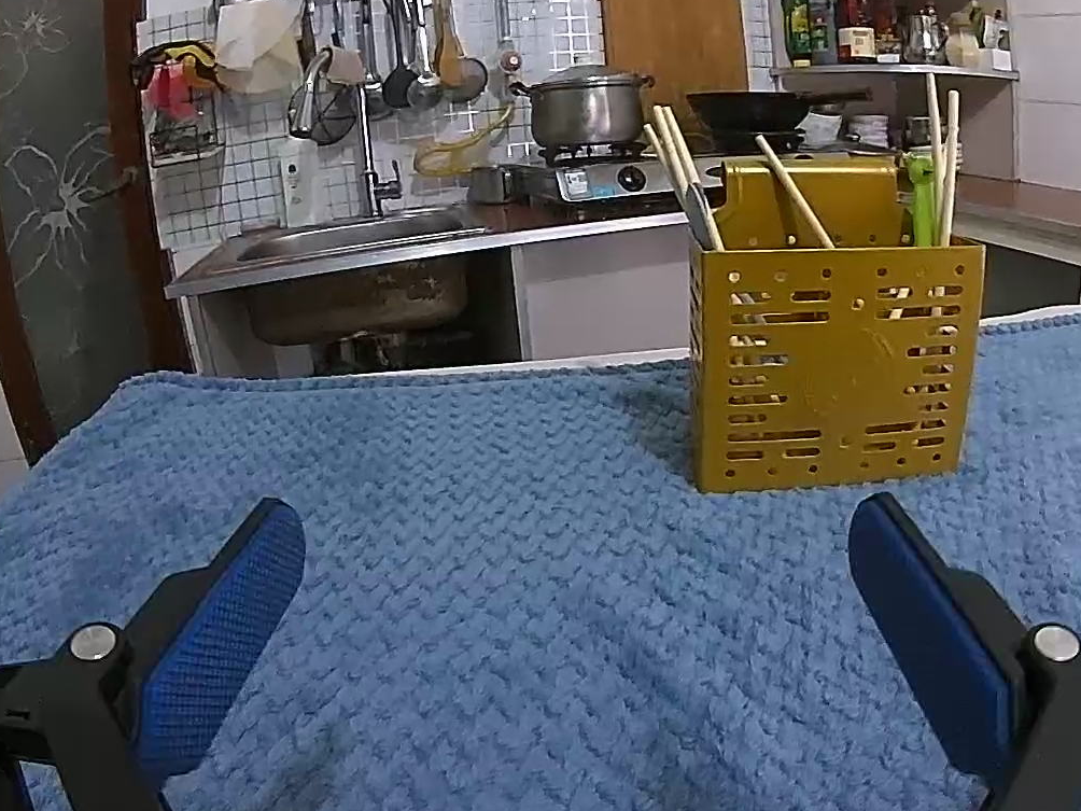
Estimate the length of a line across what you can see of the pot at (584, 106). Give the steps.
Real span ≈ 24.9 cm
Edges: (530, 120), (646, 101)
Apparent span = √((646 − 530)² + (120 − 101)²) = 118 px
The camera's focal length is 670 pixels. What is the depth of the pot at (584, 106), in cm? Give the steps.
Depth = focal length × real span ÷ apparent span = 670 × 24.9 ÷ 118 = 141.4 cm
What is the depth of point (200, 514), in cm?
32.8
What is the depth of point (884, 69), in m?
1.563
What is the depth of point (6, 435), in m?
1.392
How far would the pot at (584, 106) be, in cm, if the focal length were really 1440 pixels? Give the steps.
Depth = focal length × real span ÷ apparent span = 1440 × 24.9 ÷ 118 = 303.9 cm
